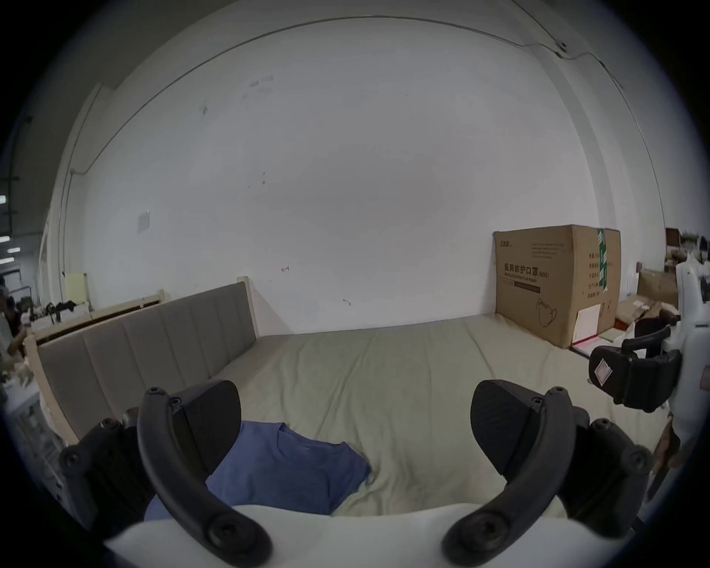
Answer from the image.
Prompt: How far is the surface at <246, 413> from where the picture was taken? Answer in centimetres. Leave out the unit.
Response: 49.1

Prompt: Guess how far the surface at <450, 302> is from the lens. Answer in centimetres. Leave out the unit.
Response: 112.3

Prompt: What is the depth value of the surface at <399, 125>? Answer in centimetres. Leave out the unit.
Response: 98.9

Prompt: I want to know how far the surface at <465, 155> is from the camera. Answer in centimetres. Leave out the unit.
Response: 98.7

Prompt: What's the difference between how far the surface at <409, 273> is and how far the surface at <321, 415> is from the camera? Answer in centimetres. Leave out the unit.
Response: 61.6

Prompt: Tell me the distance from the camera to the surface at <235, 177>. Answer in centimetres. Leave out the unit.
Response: 107.9

